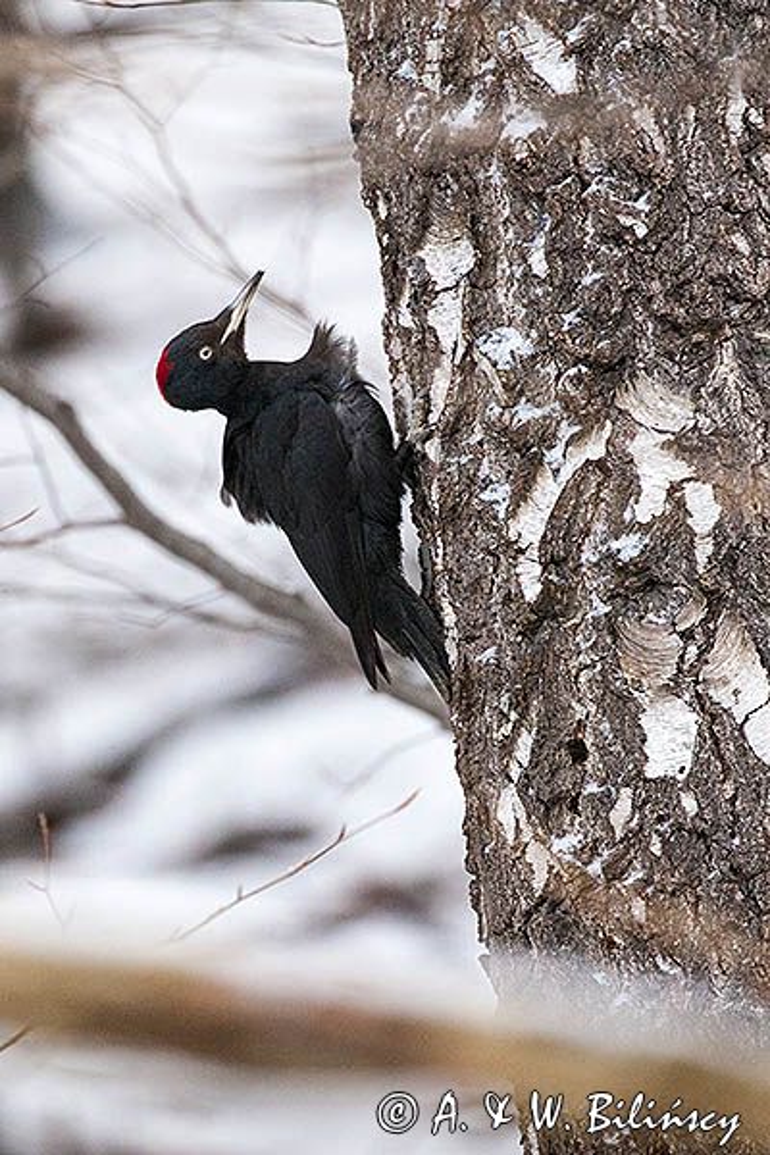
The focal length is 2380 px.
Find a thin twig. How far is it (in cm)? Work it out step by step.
Position in the image: (293, 869)
Opposite edges: (170, 940), (418, 794)
Span in pixels = √((418 − 170)² + (940 − 794)²) = 288 px
True span ≈ 23.0 cm
Depth = focal length × true span / span in pixels = 2380 × 23.0 / 288 = 190.1 cm
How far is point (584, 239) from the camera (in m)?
1.418
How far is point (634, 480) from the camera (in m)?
1.408
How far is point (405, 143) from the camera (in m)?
1.500
